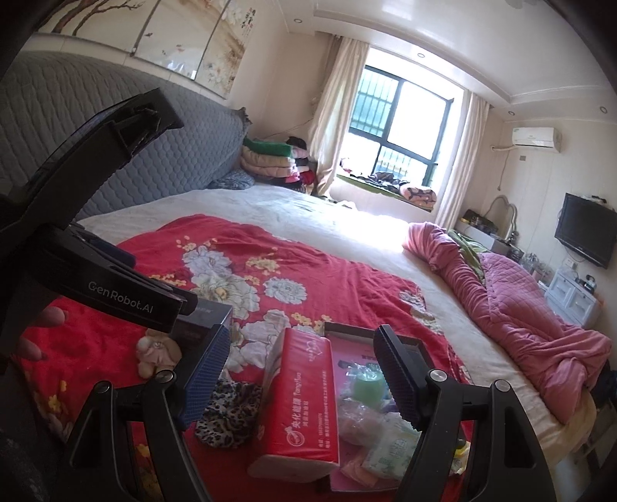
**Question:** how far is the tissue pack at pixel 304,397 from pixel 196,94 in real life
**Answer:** Taking depth into account, pixel 196,94 and the tissue pack at pixel 304,397 are 163.1 centimetres apart.

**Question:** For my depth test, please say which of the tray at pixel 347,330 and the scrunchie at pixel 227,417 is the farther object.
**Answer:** In terms of distance to the camera, between the tray at pixel 347,330 and the scrunchie at pixel 227,417 the larger belongs to the tray.

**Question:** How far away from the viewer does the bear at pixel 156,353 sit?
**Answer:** Seen from the camera, the bear at pixel 156,353 lies at a depth of 26.6 centimetres.

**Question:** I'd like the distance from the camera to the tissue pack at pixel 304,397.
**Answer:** From the lens, the tissue pack at pixel 304,397 is about 21.4 centimetres away.

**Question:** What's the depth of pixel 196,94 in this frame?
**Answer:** Along the camera's viewing axis, pixel 196,94 is 109.8 centimetres out.

